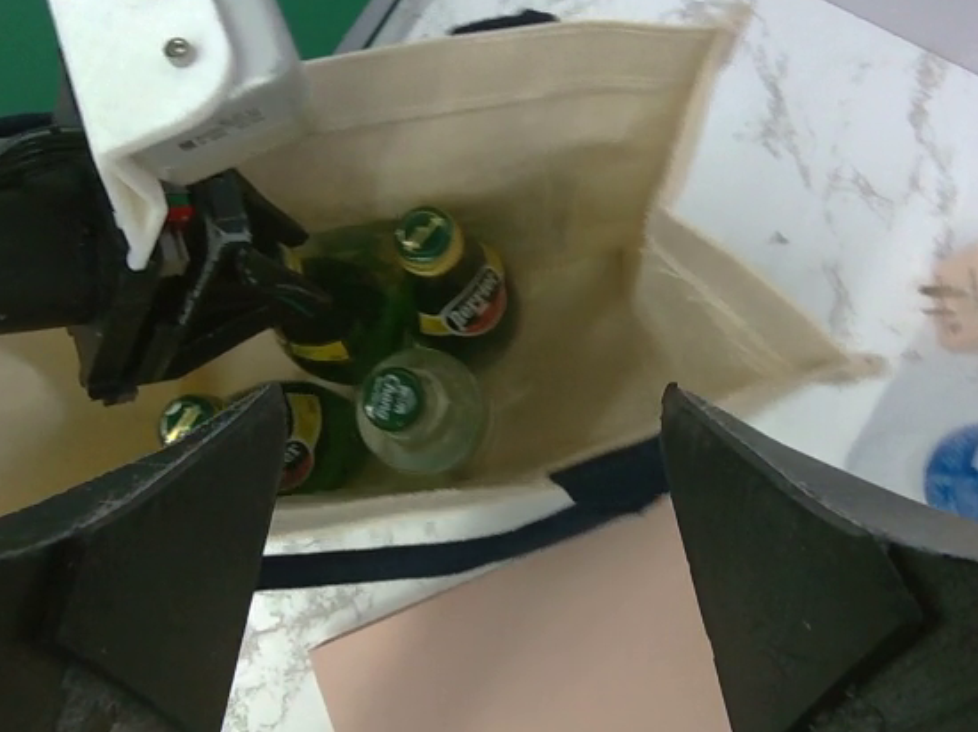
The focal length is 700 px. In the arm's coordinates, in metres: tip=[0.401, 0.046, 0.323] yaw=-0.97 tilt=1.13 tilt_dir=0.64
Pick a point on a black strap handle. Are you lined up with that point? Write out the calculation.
Black strap handle: at (612, 487)
Going straight down, the gripper lands at: (514, 467)
Offset right in the picture: about 0.035 m
Offset up in the picture: about -0.017 m
Picture right, in the arm's axes = (cos(yaw), sin(yaw)) = (cos(-0.97), sin(-0.97)) = (0.565, -0.825)
Picture up, in the arm's axes = (-sin(yaw), cos(yaw)) = (0.825, 0.565)
Move = offset right * picture right + offset up * picture up = 0.035 * (0.565, -0.825) + (-0.017) * (0.825, 0.565) = (0.006, -0.038) m
Goal = tip + move = (0.401, 0.046) + (0.006, -0.038) = (0.407, 0.008) m
Distance to move = sqrt(0.006^2 + (-0.038)^2) = 0.038 m
Lined up (within 0.02 m)? 0.038 >= 0.02, so no
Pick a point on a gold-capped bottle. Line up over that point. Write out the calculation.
Gold-capped bottle: at (457, 276)
Going straight down, the gripper lands at: (514, 467)
Offset right in the picture: about -0.019 m
Offset up in the picture: about 0.080 m
Picture right, in the arm's axes = (cos(yaw), sin(yaw)) = (cos(-0.97), sin(-0.97)) = (0.565, -0.825)
Picture up, in the arm's axes = (-sin(yaw), cos(yaw)) = (0.825, 0.565)
Move = offset right * picture right + offset up * picture up = -0.019 * (0.565, -0.825) + 0.080 * (0.825, 0.565) = (0.055, 0.061) m
Goal = tip + move = (0.401, 0.046) + (0.055, 0.061) = (0.456, 0.107) m
Distance to move = sqrt(0.055^2 + 0.061^2) = 0.082 m
Lined up before the move (within 0.02 m)? 0.082 >= 0.02, so no
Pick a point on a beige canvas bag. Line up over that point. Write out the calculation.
Beige canvas bag: at (552, 134)
Going straight down, the gripper lands at: (514, 467)
Offset right in the picture: about 0.024 m
Offset up in the picture: about 0.116 m
Picture right, in the arm's axes = (cos(yaw), sin(yaw)) = (cos(-0.97), sin(-0.97)) = (0.565, -0.825)
Picture up, in the arm's axes = (-sin(yaw), cos(yaw)) = (0.825, 0.565)
Move = offset right * picture right + offset up * picture up = 0.024 * (0.565, -0.825) + 0.116 * (0.825, 0.565) = (0.109, 0.046) m
Goal = tip + move = (0.401, 0.046) + (0.109, 0.046) = (0.510, 0.092) m
Distance to move = sqrt(0.109^2 + 0.046^2) = 0.118 m
Lined up before the move (within 0.02 m)? 0.118 >= 0.02, so no
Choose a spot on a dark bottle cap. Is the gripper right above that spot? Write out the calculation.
Dark bottle cap: at (390, 391)
Going straight down, the gripper lands at: (514, 467)
Offset right in the picture: about -0.046 m
Offset up in the picture: about 0.024 m
Picture right, in the arm's axes = (cos(yaw), sin(yaw)) = (cos(-0.97), sin(-0.97)) = (0.565, -0.825)
Picture up, in the arm's axes = (-sin(yaw), cos(yaw)) = (0.825, 0.565)
Move = offset right * picture right + offset up * picture up = -0.046 * (0.565, -0.825) + 0.024 * (0.825, 0.565) = (-0.006, 0.052) m
Goal = tip + move = (0.401, 0.046) + (-0.006, 0.052) = (0.395, 0.098) m
Distance to move = sqrt((-0.006)^2 + 0.052^2) = 0.052 m
Lined up (within 0.02 m)? 0.052 >= 0.02, so no
